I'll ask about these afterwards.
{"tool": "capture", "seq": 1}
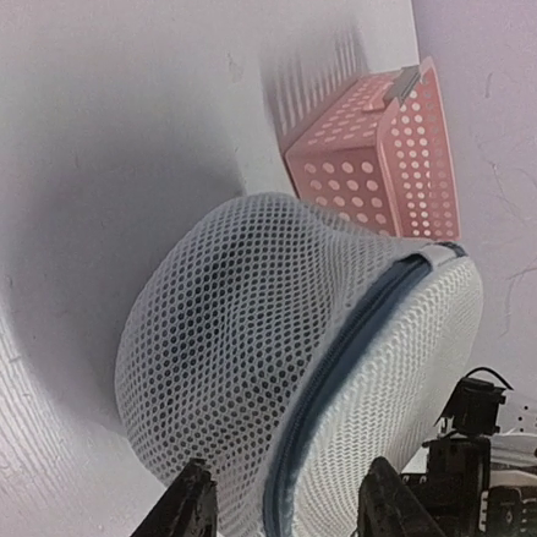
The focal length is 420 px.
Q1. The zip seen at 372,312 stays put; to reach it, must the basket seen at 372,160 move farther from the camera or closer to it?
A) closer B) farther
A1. A

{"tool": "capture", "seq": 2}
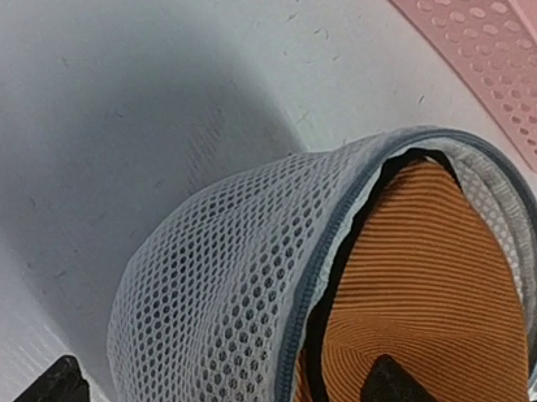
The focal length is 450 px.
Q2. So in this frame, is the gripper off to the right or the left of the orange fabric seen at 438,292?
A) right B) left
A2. B

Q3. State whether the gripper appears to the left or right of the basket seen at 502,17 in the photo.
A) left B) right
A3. A

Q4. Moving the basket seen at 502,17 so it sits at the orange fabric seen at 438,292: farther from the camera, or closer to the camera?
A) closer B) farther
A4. A

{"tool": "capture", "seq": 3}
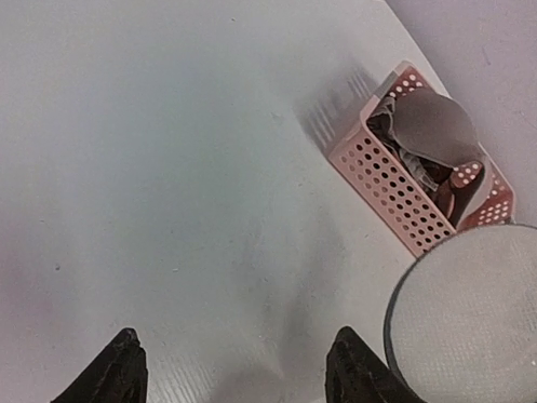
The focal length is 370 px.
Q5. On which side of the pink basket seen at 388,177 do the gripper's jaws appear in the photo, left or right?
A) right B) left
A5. B

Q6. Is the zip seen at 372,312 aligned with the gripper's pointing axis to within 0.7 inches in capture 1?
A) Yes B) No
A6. B

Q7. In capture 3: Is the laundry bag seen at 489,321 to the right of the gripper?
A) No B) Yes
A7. B

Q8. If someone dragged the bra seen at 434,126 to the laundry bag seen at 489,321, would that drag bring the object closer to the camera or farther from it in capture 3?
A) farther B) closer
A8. B

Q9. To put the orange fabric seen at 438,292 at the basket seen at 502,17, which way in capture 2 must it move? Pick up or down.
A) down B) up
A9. B

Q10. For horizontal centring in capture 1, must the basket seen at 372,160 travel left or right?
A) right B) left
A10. B

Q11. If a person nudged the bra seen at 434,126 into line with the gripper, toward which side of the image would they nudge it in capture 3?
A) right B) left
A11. B

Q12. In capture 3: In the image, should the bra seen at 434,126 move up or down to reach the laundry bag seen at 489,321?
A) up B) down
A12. B

